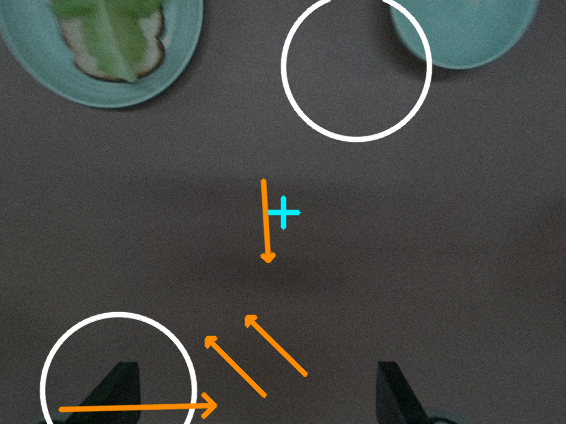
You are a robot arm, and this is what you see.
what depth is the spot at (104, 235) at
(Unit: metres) 0.460m
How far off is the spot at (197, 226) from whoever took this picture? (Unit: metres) 0.458m
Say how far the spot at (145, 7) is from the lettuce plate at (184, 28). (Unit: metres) 0.039m
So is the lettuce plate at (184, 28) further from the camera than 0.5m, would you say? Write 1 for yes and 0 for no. 0
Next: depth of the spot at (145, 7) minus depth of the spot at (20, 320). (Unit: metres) -0.091m
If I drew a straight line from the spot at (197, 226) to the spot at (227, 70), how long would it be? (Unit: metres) 0.172m
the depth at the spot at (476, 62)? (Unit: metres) 0.385m
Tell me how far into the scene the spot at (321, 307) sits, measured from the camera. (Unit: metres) 0.480m
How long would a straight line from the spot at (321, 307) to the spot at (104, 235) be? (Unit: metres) 0.266m
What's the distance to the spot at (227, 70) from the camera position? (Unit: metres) 0.422m
